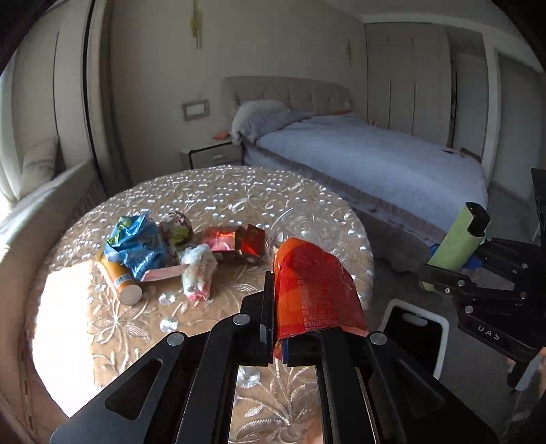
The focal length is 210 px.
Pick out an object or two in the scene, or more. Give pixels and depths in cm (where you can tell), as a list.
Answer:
- red box (235, 242): 27.8 cm
- red-orange label (312, 283): 9.2 cm
- blue wrapper (136, 244): 21.5 cm
- sofa (41, 212)
- bed (375, 160): 88.7 cm
- crumpled white wrapper (198, 269): 23.1 cm

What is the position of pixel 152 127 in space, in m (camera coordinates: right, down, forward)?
(-1.082, -0.892, 1.486)

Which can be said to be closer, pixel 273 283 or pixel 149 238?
pixel 273 283

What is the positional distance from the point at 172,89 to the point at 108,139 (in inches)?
30.98

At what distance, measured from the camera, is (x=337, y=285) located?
0.315 feet

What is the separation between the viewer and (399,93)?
237.2cm

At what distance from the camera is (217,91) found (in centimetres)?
166.9

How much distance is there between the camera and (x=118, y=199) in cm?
53.2

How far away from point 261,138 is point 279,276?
5.336 feet

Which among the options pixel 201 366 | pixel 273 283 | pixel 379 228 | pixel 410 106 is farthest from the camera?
pixel 410 106

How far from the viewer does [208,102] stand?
5.524 ft

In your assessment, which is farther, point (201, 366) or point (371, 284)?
point (371, 284)

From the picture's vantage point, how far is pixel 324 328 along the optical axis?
73 millimetres

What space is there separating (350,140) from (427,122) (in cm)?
228.8

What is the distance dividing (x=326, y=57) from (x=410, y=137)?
159.7cm

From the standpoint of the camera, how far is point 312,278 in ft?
0.311

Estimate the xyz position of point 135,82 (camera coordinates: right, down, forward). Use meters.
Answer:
(-1.186, -1.248, 1.174)

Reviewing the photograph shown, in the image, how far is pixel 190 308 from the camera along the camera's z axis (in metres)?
0.229
